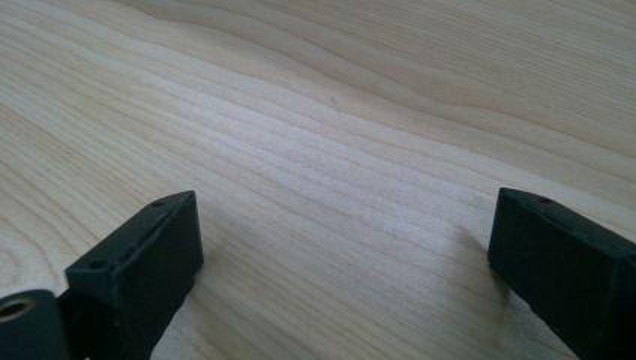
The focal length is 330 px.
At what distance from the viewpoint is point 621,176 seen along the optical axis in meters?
0.114

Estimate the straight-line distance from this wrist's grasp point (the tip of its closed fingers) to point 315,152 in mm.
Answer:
20

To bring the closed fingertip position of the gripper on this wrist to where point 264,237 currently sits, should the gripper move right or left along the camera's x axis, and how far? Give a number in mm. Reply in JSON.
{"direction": "left", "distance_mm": 26}

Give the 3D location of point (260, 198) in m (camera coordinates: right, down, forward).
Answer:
(-0.019, 0.006, 0.110)

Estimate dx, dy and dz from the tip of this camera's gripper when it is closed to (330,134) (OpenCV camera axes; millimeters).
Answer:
(-4, -24, 10)

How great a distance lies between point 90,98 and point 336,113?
0.099 m

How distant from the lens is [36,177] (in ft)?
0.372

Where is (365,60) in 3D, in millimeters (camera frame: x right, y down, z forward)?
(21, -51, 140)

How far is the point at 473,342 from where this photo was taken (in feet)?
0.295

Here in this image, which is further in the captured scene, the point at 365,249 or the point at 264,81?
the point at 264,81

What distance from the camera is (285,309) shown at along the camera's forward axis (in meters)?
0.094

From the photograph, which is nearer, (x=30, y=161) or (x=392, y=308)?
(x=392, y=308)

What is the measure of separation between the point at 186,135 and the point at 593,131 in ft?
0.505

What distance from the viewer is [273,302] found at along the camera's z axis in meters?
0.095

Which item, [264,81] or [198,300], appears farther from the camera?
[264,81]

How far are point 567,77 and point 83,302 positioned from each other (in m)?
0.178

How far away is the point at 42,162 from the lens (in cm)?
11.6

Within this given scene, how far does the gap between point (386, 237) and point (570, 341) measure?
0.051 metres

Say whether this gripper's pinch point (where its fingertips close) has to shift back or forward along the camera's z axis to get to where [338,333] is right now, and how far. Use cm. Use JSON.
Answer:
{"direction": "back", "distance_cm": 2.1}

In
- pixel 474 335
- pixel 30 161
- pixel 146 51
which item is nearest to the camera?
pixel 474 335

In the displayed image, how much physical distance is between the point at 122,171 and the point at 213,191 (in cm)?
3.4

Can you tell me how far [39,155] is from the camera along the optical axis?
11.8cm

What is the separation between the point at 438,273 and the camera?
9.9 centimetres

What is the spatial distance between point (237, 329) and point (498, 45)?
0.155m

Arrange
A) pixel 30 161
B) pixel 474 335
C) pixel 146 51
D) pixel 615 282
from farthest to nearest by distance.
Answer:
pixel 146 51 → pixel 30 161 → pixel 474 335 → pixel 615 282

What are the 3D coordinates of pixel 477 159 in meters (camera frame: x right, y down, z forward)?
(0.058, -0.007, 0.117)

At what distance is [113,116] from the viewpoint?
0.126 m
